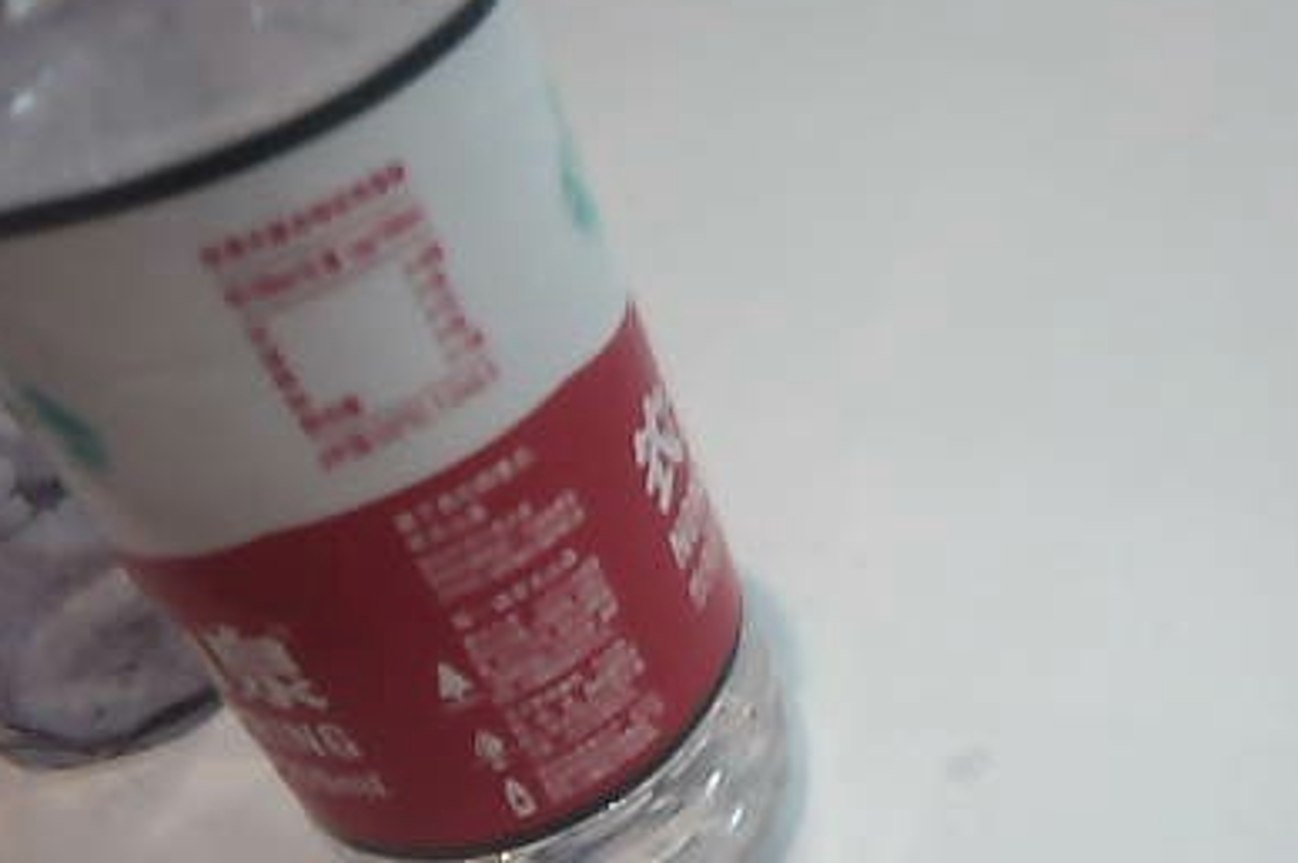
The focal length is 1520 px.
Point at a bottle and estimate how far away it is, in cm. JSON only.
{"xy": [195, 105], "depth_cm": 12.1}
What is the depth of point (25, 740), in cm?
25.5
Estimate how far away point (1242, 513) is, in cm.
25.0
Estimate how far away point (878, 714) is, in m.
0.234
